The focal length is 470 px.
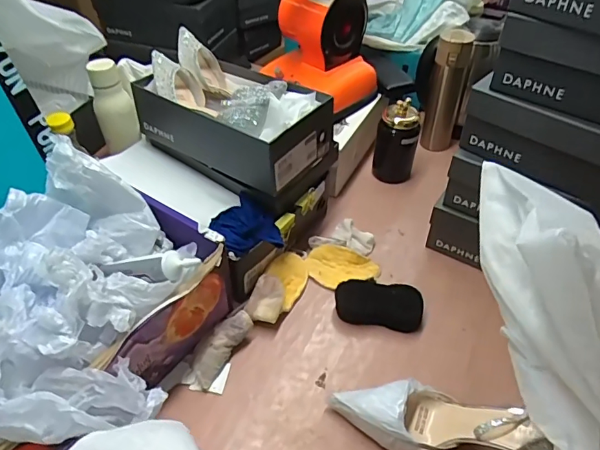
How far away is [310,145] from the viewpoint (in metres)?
0.706

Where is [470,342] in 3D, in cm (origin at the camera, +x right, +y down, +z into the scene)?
(24.4, 16.9, 68.0)

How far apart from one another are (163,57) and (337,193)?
0.384 meters

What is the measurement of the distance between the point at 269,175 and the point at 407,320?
289mm

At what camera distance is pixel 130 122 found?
829 mm

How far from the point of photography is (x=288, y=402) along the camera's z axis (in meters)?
0.616

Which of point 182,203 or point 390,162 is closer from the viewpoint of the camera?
point 182,203

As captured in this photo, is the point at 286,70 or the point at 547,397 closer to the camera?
the point at 547,397

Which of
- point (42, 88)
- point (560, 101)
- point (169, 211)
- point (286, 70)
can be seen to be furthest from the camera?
point (42, 88)

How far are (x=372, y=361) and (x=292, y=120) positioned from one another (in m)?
0.349

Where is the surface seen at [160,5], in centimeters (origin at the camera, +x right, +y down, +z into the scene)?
(-30.8, -48.6, 105.1)

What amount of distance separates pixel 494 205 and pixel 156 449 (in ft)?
1.114

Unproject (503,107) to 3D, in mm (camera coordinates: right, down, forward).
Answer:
(262, -152, 612)

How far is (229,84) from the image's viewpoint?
0.815 m

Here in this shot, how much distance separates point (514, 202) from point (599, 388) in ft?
0.500

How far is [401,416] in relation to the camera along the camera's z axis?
21.50 inches

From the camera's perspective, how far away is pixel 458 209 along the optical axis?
2.391 ft

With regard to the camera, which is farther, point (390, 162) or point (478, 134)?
point (390, 162)

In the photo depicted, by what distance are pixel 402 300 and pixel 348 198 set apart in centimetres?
39.1

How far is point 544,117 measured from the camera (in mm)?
585

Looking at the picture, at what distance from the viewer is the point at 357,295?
704 millimetres

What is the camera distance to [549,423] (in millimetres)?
334

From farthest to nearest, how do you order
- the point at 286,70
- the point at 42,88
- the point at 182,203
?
the point at 42,88, the point at 286,70, the point at 182,203
